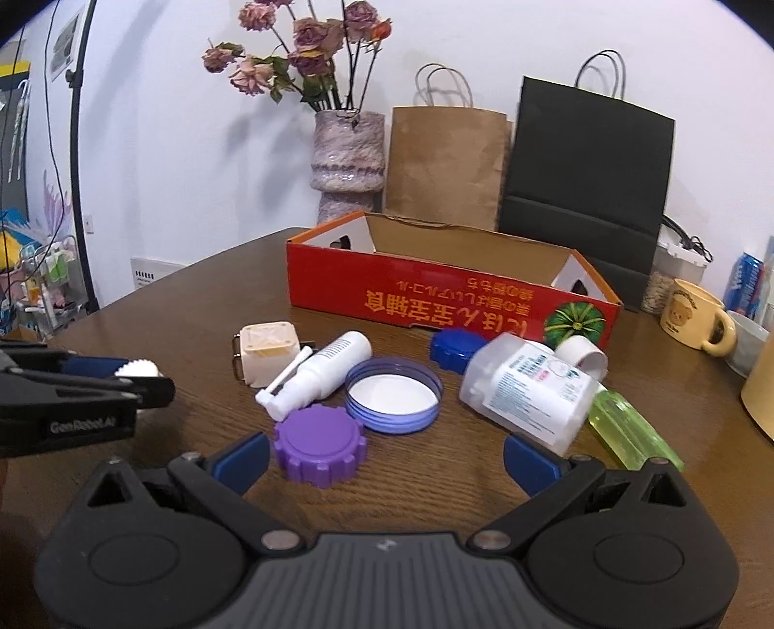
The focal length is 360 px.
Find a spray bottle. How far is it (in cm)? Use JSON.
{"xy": [321, 370], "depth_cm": 24.1}
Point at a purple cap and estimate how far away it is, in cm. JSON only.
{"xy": [319, 452], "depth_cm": 18.6}
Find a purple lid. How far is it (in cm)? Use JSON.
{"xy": [394, 394], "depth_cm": 25.5}
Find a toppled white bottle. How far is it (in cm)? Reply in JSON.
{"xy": [529, 392], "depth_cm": 21.1}
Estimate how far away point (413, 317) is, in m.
0.346
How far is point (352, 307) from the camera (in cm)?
36.0
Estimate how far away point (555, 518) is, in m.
0.062
